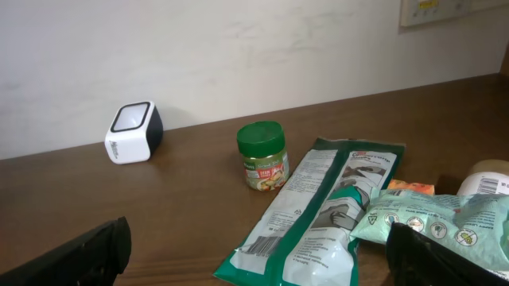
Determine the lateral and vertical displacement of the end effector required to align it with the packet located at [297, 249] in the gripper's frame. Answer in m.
0.043 m right, 0.123 m down
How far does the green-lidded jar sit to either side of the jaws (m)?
0.009 m right
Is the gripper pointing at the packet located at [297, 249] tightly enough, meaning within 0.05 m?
Nope
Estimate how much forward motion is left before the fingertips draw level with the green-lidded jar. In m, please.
0.247 m
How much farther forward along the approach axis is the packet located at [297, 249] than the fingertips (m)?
0.108 m
